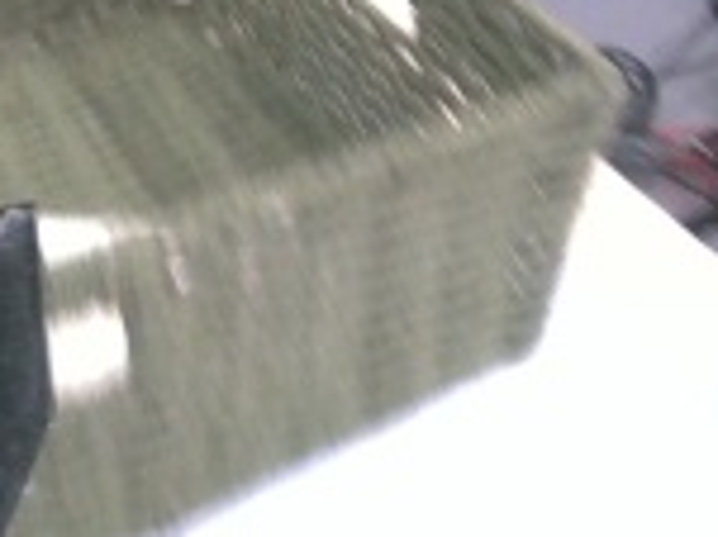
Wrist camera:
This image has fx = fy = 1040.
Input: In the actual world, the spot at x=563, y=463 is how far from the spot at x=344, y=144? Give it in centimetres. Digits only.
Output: 16.0
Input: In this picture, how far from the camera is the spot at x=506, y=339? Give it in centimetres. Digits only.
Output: 36.0
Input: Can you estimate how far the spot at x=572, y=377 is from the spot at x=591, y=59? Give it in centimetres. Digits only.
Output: 12.5
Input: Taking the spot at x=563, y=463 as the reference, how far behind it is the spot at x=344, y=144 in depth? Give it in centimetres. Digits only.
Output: 8.3
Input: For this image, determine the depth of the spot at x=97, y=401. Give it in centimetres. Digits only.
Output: 26.0
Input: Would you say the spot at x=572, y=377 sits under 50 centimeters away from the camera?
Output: yes
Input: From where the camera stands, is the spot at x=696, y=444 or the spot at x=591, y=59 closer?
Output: spot at x=591, y=59
